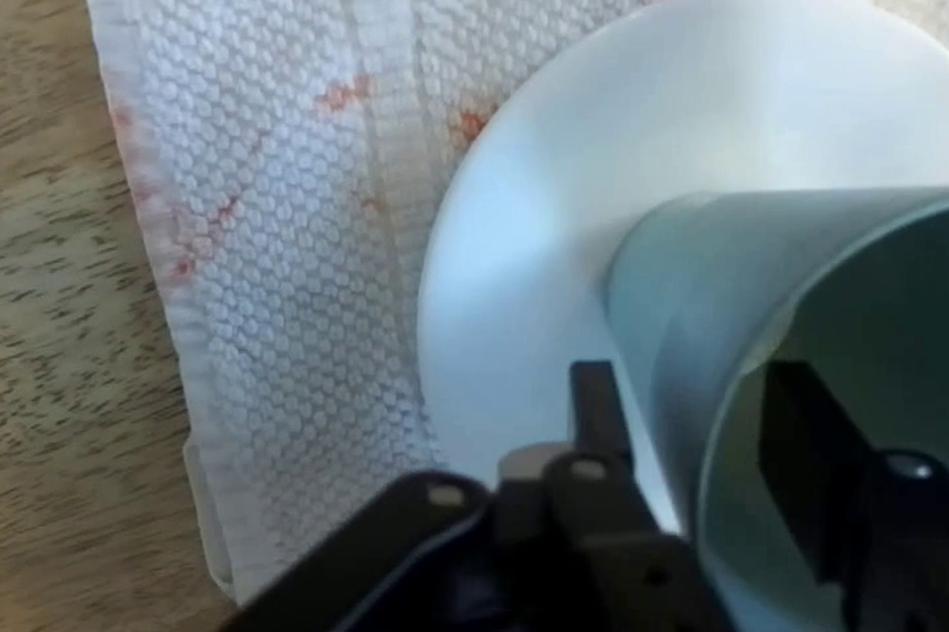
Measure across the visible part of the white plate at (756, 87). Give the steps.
Real size ≈ 15.5 cm
Edge pixels: (417, 330), (929, 37)
Apparent size = √((929 - 417)² + (330 - 37)²) = 590 px
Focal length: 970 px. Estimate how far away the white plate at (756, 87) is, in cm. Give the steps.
Distance = focal length × real size / apparent size = 970 × 15.5 / 590 = 25.5 cm
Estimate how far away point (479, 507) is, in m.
0.12
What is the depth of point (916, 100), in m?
0.26
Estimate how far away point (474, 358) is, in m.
0.27
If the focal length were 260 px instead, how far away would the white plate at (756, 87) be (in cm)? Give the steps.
Distance = focal length × real size / apparent size = 260 × 15.5 / 590 = 6.8 cm
